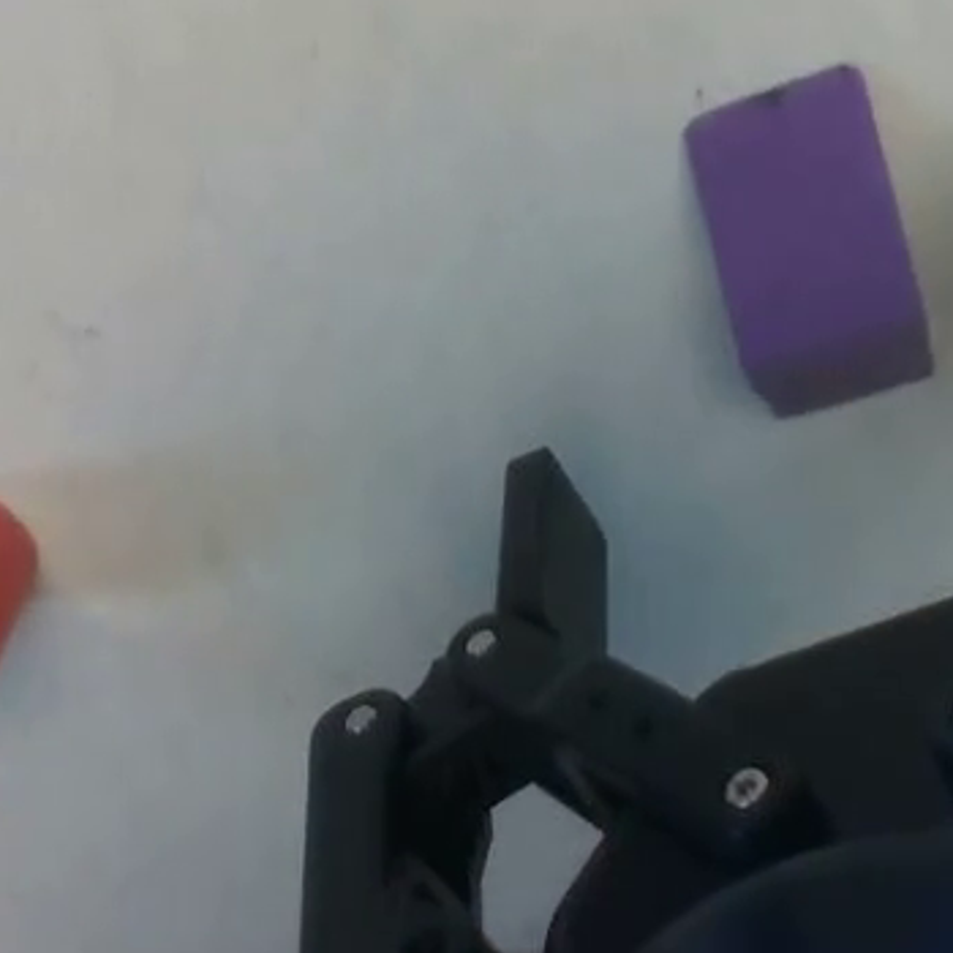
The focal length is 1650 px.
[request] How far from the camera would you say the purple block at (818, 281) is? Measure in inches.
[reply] roughly 10.0 in
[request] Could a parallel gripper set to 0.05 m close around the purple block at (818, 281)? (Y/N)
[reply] Y
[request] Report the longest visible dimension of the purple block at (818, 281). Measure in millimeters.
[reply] roughly 53 mm
